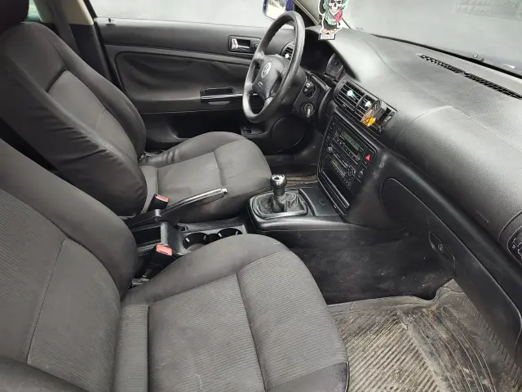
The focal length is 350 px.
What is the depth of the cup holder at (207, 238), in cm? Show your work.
Edges: (183, 246), (238, 228)
Real size ≈ 16.9 cm
Size in the image = √((238 - 183)² + (246 - 228)²) = 58 px
Distance = focal length · real size / size in the image = 350 · 16.9 / 58 = 102.0 cm
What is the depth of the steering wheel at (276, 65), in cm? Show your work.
Edges: (297, 12), (251, 122)
Real size ≈ 41.5 cm
Size in the image = √((297 - 251)² + (122 - 12)²) = 119 px
Distance = focal length · real size / size in the image = 350 · 41.5 / 119 = 122.1 cm
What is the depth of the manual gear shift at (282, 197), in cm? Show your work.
Edges: (250, 204), (306, 205)
Real size ≈ 17.0 cm
Size in the image = √((306 - 250)² + (205 - 204)²) = 56 px
Distance = focal length · real size / size in the image = 350 · 17.0 / 56 = 106.2 cm
